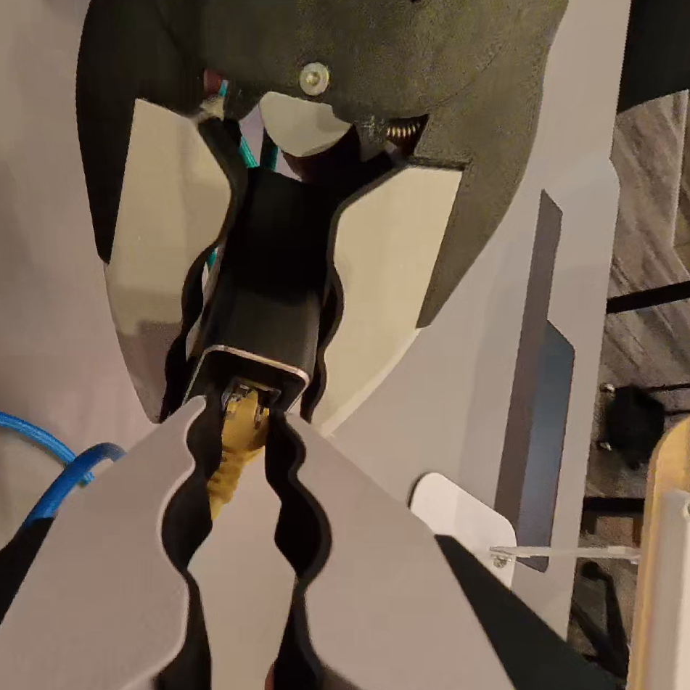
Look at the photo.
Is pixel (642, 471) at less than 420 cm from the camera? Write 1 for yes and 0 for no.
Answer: 1
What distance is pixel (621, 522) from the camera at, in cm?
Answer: Roughly 262.8 cm.
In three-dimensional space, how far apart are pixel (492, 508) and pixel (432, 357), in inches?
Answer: Roughly 6.0 in.
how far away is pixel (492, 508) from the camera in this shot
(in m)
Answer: Roughly 0.538 m.
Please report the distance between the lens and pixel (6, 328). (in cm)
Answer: Roughly 25.6 cm.
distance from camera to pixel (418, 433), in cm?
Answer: Roughly 48.2 cm.
